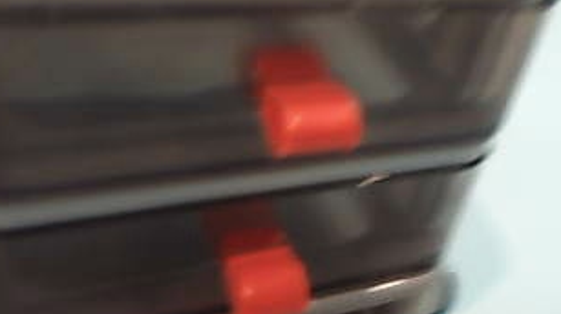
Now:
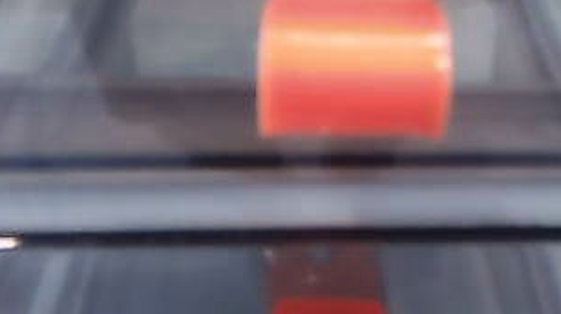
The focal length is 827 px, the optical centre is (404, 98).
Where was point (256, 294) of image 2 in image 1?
[204, 229]
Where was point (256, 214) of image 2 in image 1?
[215, 184]
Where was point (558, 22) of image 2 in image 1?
[368, 77]
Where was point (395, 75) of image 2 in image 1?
[318, 116]
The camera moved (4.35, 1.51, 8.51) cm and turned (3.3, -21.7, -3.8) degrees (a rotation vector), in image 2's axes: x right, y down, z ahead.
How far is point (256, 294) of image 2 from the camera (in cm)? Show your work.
In image 1: (204, 229)
Lens distortion: small
Without the rotation = (204, 229) rotated by (-3.3, 21.7, 3.8) degrees = (511, 273)
Disparity in x = 511 - 256 = 255 px
Pixels from centre = 511 - 404 = 107 px
Depth = (focal length * move right - pixels from centre * move ahead) / disparity = (827 * 4.35 - 107 * 8.51) / 255 = (3597.45 - 910.57) / 255 = 2686.88 / 255 = 10.5 cm
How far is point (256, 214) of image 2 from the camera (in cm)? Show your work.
In image 1: (215, 184)
Lens distortion: small
Without the rotation = (215, 184) rotated by (-3.3, 21.7, 3.8) degrees = (525, 229)
Disparity in x = 525 - 256 = 269 px
Pixels from centre = 525 - 404 = 121 px
Depth = (focal length * move right - pixels from centre * move ahead) / disparity = (827 * 4.35 - 121 * 8.51) / 269 = (3597.45 - 1029.71) / 269 = 2567.74 / 269 = 9.5 cm
